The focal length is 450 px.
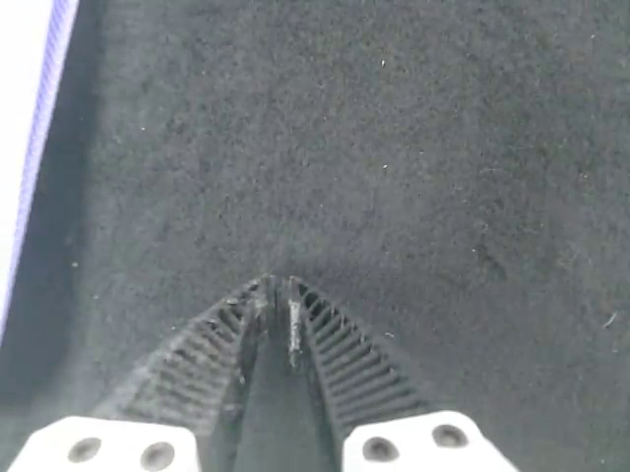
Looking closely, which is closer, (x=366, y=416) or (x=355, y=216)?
(x=366, y=416)

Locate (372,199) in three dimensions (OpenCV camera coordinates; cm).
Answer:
(2.1, -1.1, 14.7)

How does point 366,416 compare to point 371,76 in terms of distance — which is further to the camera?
point 371,76

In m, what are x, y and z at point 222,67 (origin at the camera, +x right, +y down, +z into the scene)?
(-0.027, -0.052, 0.141)

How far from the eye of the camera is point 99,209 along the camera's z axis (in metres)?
0.134

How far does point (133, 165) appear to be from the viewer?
13.5 cm

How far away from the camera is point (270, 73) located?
0.143 metres

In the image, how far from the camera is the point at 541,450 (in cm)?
15.2

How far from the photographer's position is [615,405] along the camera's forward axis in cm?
15.6

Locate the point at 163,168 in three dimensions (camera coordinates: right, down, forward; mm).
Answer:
(-45, -19, 137)

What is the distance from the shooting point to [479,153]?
152mm

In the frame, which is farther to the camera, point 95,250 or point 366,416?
point 95,250

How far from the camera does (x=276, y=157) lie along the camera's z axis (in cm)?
14.3

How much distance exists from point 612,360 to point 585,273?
3.2 centimetres

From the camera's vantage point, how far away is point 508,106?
155 millimetres

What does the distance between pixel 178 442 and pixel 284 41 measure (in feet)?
0.390

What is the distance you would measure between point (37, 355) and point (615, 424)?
19.1 centimetres

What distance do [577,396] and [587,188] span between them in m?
0.073

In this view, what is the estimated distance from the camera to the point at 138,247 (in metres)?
0.136

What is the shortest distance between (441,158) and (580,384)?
9.2 cm

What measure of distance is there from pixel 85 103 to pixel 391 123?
9.5 centimetres
